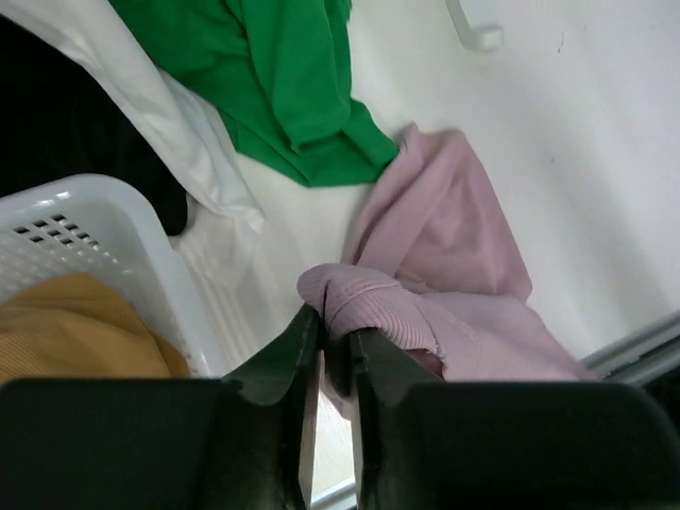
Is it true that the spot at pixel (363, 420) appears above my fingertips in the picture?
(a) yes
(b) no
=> b
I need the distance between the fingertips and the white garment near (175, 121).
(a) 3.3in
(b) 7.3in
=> b
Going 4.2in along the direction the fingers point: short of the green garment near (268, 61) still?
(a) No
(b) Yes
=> b
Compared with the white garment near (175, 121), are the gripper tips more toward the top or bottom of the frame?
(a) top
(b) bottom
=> b
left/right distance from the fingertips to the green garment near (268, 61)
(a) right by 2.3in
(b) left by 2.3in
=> b
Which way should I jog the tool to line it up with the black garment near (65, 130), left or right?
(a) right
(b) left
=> b
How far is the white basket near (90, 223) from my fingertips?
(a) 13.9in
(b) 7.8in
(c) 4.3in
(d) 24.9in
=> b
